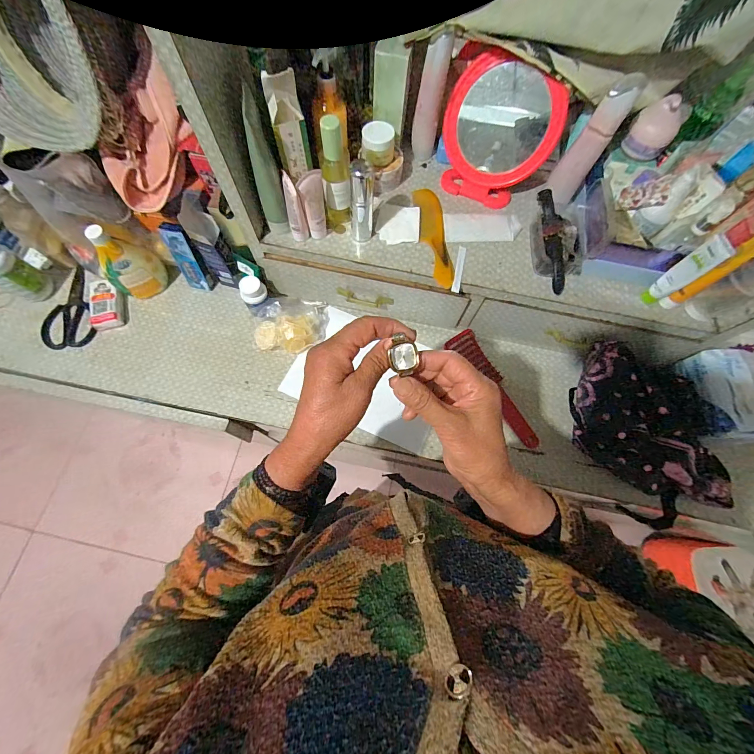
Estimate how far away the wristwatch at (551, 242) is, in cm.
55.4
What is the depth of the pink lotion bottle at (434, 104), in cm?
55.7
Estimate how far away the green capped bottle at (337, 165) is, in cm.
51.1
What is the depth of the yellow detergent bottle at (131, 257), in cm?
63.4
